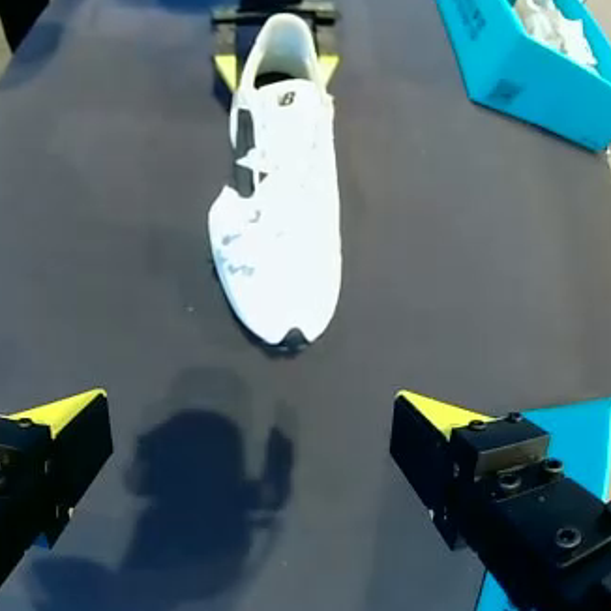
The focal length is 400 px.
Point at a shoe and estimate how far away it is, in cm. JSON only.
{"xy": [274, 220], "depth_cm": 29.6}
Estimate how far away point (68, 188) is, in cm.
36.7
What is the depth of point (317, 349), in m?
0.336
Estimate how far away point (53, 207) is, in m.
0.359
